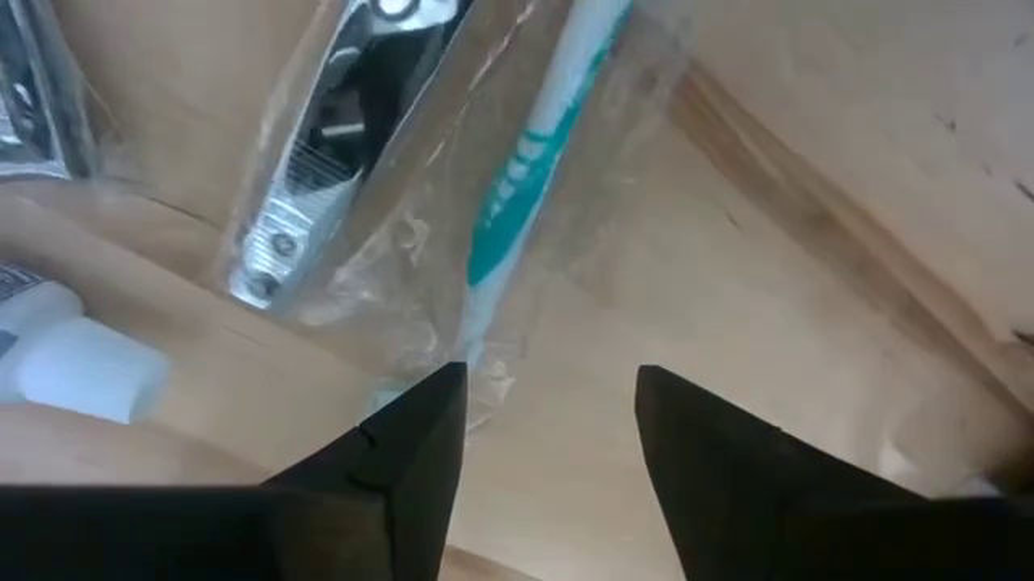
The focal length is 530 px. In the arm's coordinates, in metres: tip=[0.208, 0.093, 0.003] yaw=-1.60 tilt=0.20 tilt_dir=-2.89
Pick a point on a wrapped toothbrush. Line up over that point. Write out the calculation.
Wrapped toothbrush: pixel (532, 154)
Where the gripper would land: (553, 331)
Error right in the image ~ -0.007 m
Error up in the image ~ 0.045 m
Image right, in the arm's axes = (cos(yaw), sin(yaw)) = (cos(-1.60), sin(-1.60)) = (-0.029, -1.000)
Image up, in the arm's axes = (-sin(yaw), cos(yaw)) = (1.000, -0.029)
Move = error right * image right + error up * image up = -0.007 * (-0.029, -1.000) + 0.045 * (1.000, -0.029) = (0.045, 0.006) m
Target = tip + move = (0.208, 0.093) + (0.045, 0.006) = (0.253, 0.099) m
Distance to move = sqrt(0.045**2 + 0.006**2) = 0.045 m
Already lined up (within 0.02 m)? 0.045 >= 0.02, so no
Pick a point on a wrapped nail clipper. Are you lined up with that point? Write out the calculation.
Wrapped nail clipper: pixel (325, 147)
Where the gripper would land: (553, 331)
Error right in the image ~ -0.043 m
Error up in the image ~ 0.046 m
Image right, in the arm's axes = (cos(yaw), sin(yaw)) = (cos(-1.60), sin(-1.60)) = (-0.029, -1.000)
Image up, in the arm's axes = (-sin(yaw), cos(yaw)) = (1.000, -0.029)
Move = error right * image right + error up * image up = -0.043 * (-0.029, -1.000) + 0.046 * (1.000, -0.029) = (0.047, 0.042) m
Target = tip + move = (0.208, 0.093) + (0.047, 0.042) = (0.255, 0.135) m
Distance to move = sqrt(0.047**2 + 0.042**2) = 0.063 m
Lined up (within 0.02 m)? 0.063 >= 0.02, so no
